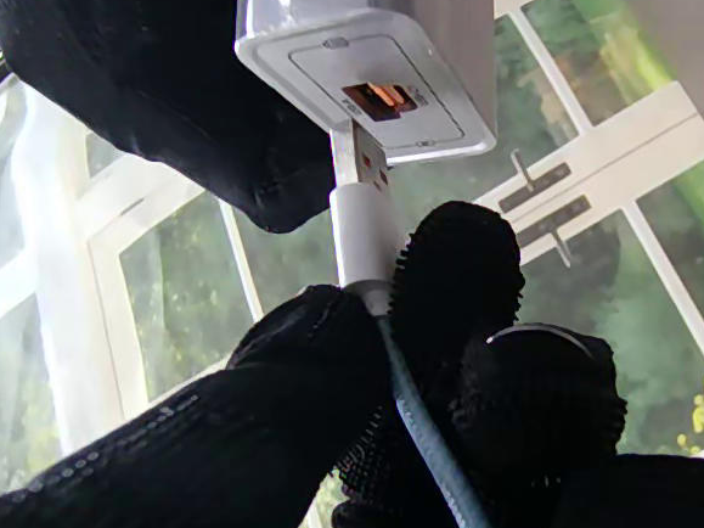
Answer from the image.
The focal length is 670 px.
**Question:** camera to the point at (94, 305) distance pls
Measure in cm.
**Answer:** Around 76.7 centimetres.

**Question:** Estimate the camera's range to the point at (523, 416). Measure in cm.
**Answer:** Around 7.6 centimetres.

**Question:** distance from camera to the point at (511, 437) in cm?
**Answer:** Around 7.7 centimetres.

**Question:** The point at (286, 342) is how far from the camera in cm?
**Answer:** Around 9.1 centimetres.

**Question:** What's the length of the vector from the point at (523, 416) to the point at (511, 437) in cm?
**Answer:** Around 0.3 centimetres.

